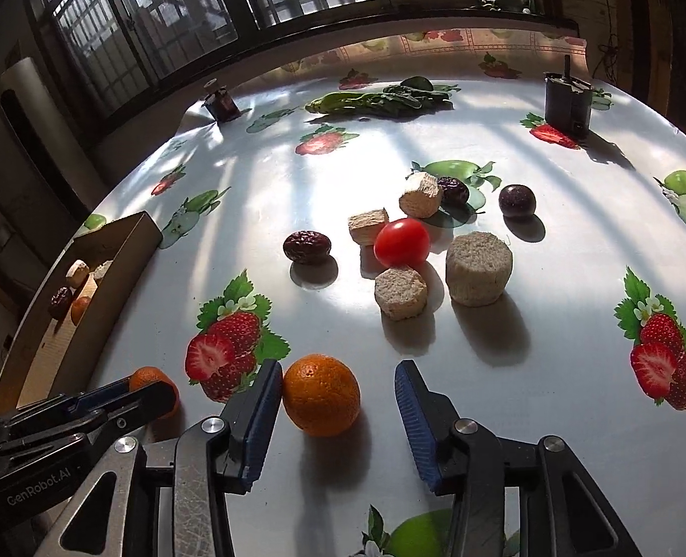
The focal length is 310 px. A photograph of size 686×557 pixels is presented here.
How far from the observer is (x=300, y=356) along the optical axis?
0.158 meters

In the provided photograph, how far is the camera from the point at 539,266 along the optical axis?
0.154 m

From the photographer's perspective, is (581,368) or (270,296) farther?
(270,296)

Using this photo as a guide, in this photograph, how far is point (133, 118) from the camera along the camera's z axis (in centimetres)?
123.1

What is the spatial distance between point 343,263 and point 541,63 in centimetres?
55.7

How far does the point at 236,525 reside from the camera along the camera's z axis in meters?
0.103

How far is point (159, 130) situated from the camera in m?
1.293

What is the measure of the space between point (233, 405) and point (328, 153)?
0.273 m

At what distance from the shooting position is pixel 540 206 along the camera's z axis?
0.602 feet

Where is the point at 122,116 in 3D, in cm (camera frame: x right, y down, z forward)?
(-134.7, -101.2, 132.5)

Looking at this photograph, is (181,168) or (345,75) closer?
(181,168)

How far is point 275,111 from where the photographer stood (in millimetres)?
476

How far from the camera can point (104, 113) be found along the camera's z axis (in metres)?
1.382

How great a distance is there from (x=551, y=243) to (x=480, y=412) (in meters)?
0.118

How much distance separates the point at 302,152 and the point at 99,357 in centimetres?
29.3

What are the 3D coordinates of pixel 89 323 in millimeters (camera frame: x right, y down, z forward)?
(-213, 36, 190)

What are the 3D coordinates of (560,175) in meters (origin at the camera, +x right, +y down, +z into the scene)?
(0.183, -0.088, 0.199)

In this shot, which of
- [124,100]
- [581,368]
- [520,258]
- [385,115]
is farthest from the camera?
[124,100]

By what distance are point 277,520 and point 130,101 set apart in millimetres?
2080

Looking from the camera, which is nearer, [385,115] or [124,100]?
[385,115]

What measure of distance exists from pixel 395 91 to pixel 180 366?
37.2 centimetres

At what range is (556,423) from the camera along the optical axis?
0.100 m

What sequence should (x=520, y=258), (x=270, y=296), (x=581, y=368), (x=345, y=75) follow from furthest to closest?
(x=345, y=75) → (x=270, y=296) → (x=520, y=258) → (x=581, y=368)
